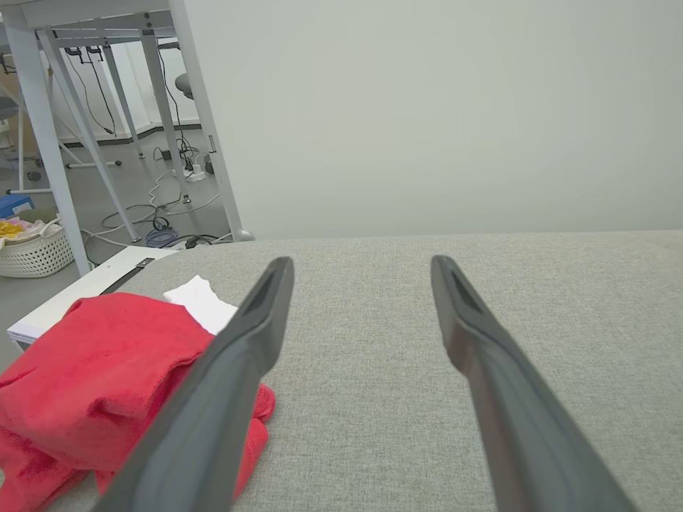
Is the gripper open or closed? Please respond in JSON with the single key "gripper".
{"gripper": "open"}
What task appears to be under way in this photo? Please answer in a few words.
Handling a piece of fabric
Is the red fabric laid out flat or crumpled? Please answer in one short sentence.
The red fabric is crumpled.
How far away does pixel x=138, y=237 sit from the point where this was shot? Reply in plain English.
Pixel x=138, y=237 has a depth from the camera of 1330 millimeters.
